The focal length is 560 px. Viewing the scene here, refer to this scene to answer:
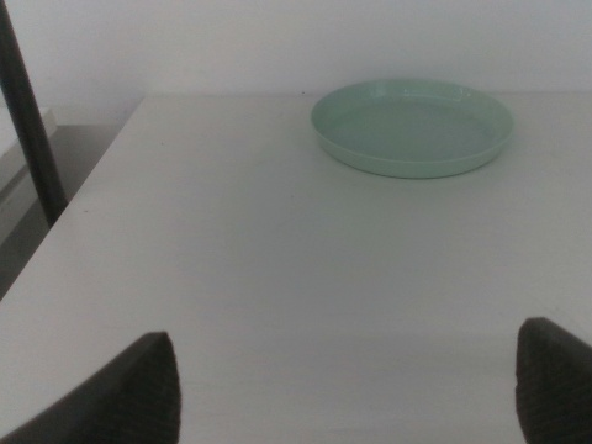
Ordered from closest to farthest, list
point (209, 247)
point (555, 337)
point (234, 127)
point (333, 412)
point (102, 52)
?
point (555, 337) < point (333, 412) < point (209, 247) < point (234, 127) < point (102, 52)

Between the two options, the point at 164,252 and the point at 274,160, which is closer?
the point at 164,252

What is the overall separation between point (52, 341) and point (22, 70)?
0.19 m

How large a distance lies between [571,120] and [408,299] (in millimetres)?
330

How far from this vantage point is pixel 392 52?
0.59m

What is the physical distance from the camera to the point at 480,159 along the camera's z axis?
46.1 cm

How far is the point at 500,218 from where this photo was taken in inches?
15.99

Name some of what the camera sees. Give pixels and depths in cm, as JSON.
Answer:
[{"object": "dark pole", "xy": [20, 111], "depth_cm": 41.0}]

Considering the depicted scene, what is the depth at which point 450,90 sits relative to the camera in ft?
1.89

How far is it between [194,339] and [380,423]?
0.383ft

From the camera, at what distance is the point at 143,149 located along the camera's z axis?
53.4 cm

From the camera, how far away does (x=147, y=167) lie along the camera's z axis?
50.4 cm

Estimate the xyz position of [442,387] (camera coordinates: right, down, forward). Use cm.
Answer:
(7.4, 8.5, 28.0)

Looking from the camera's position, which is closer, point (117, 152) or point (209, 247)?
point (209, 247)

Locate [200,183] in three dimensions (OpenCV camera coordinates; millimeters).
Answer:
(-80, -33, 475)

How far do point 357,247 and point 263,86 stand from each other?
0.997ft

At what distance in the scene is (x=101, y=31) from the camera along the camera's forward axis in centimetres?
61.1

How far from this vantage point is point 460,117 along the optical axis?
551mm
